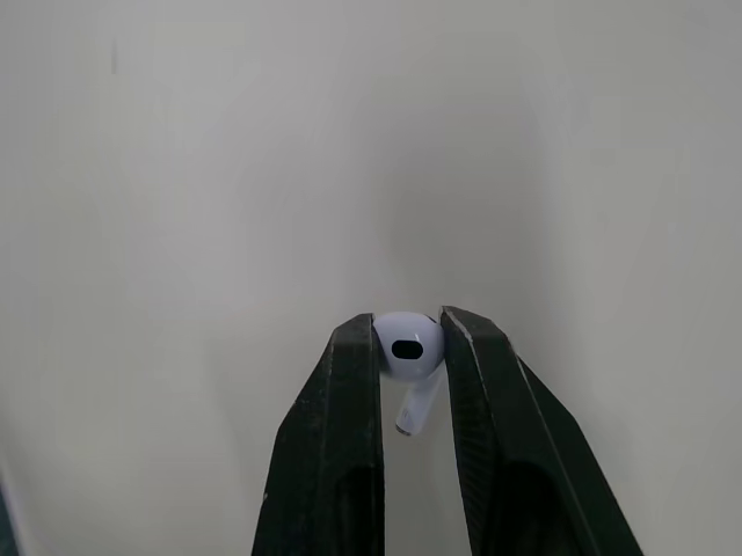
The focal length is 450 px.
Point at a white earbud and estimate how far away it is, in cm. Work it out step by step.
Position in the image: (410, 336)
Opposite edges: (405, 313), (427, 415)
Span in the image = sqrt((427 - 405)^2 + (415 - 313)^2) = 104 px
Real span: about 2.4 cm
Distance = focal length * real span / span in the image = 450 * 2.4 / 104 = 10.4 cm
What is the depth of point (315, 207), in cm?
11.6
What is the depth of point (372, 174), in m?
0.116
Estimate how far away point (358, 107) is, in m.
0.115
